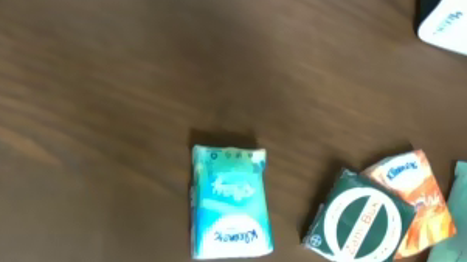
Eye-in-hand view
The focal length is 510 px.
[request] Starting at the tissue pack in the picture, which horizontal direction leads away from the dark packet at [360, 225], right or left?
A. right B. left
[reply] B. left
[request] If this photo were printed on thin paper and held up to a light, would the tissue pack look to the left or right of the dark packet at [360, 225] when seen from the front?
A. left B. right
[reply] A. left
